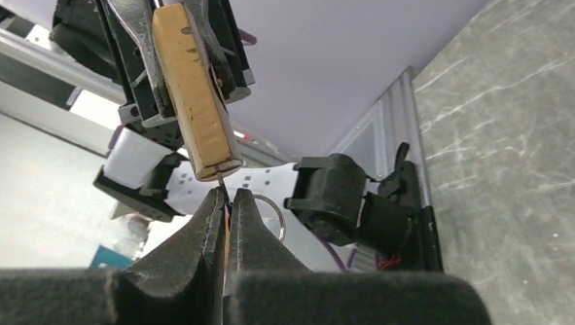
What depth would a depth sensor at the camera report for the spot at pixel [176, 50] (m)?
About 0.121 metres
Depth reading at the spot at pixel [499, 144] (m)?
About 0.456 metres
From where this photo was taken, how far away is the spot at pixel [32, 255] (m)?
About 2.682 metres
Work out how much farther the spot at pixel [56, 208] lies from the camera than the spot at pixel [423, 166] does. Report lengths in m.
About 2.386 metres
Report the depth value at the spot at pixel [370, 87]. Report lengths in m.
About 0.742 metres
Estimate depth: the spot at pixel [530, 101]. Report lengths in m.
About 0.441 metres
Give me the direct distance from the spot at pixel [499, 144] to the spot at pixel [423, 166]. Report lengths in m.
About 0.115 metres
